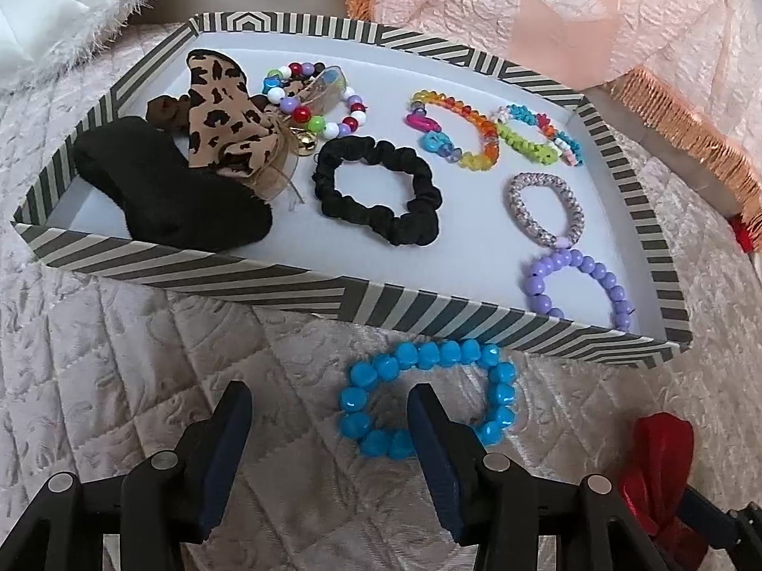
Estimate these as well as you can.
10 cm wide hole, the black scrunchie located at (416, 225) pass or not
Yes.
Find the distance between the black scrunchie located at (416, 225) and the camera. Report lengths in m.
0.156
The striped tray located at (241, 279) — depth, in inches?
4.8
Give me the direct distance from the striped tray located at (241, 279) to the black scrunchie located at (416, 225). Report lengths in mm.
81
